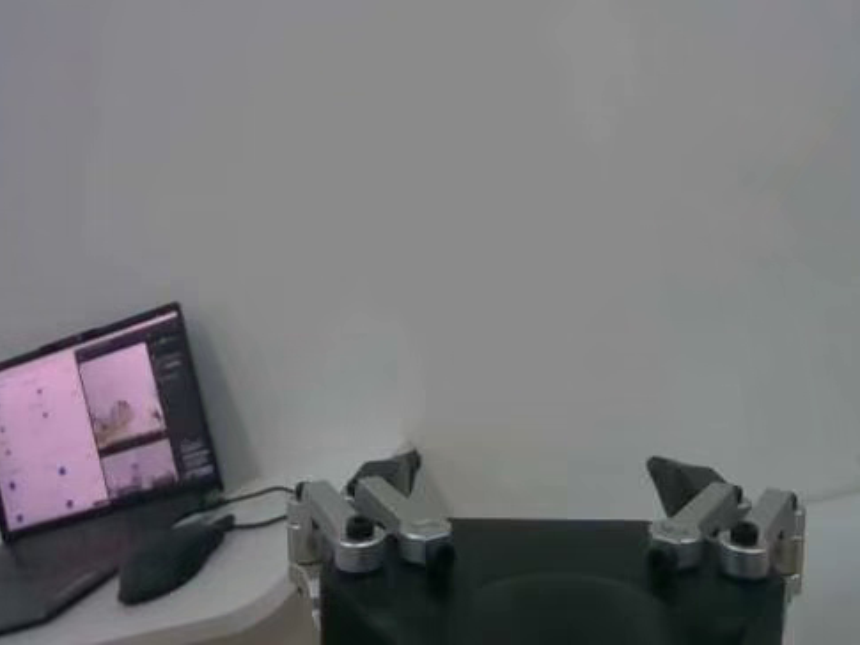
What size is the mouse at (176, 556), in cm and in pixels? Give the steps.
True span: about 11.5 cm
Edge pixels: (119, 589), (233, 524)
Apparent span = sqrt((233 - 119)^2 + (589 - 524)^2) = 131 px
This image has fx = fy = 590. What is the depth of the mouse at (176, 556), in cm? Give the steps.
Depth = focal length * true span / apparent span = 590 * 11.5 / 131 = 51.8 cm
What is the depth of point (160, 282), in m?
0.78
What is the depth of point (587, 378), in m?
0.70
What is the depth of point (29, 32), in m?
0.75
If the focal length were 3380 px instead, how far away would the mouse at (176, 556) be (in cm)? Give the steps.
Depth = focal length * true span / apparent span = 3380 * 11.5 / 131 = 296.7 cm
